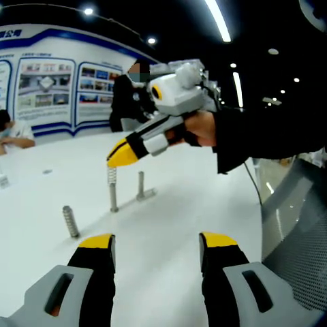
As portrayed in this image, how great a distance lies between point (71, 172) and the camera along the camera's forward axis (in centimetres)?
38.9

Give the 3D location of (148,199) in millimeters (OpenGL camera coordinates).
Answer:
(-32, -78, -309)

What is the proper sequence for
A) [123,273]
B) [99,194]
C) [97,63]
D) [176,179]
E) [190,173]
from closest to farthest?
1. [123,273]
2. [99,194]
3. [176,179]
4. [190,173]
5. [97,63]

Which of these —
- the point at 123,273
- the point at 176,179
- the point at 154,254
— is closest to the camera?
the point at 123,273

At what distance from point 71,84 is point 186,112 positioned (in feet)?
7.545

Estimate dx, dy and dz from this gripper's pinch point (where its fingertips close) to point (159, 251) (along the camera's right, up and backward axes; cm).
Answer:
(0.0, -6.5, -6.5)

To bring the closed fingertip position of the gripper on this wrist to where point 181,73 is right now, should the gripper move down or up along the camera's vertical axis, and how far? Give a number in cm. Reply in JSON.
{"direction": "up", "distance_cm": 18.9}

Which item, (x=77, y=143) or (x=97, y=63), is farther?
(x=97, y=63)

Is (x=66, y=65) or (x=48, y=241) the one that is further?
(x=66, y=65)

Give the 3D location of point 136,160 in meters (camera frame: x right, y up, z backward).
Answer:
(-0.040, 0.005, -0.212)

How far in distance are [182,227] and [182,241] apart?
33 millimetres

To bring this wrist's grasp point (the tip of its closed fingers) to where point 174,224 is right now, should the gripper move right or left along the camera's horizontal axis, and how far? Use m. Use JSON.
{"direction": "right", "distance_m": 0.025}

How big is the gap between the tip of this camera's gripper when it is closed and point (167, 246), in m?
0.099

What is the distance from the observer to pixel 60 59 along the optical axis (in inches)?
50.47

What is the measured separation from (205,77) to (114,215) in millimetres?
2857

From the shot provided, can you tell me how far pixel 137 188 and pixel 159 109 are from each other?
0.646 ft

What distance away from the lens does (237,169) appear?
56.4cm

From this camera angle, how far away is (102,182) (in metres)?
0.361

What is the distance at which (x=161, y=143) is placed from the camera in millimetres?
201

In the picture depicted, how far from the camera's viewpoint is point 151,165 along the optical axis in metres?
0.512

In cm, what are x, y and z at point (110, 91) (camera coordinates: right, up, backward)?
(-94.7, 133.0, -229.5)

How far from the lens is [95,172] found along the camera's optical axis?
0.416 m

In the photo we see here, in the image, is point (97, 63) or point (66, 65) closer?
point (66, 65)

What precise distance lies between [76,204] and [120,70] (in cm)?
288.1

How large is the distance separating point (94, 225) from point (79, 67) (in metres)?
2.451

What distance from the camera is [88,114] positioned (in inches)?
81.23

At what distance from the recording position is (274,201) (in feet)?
0.883
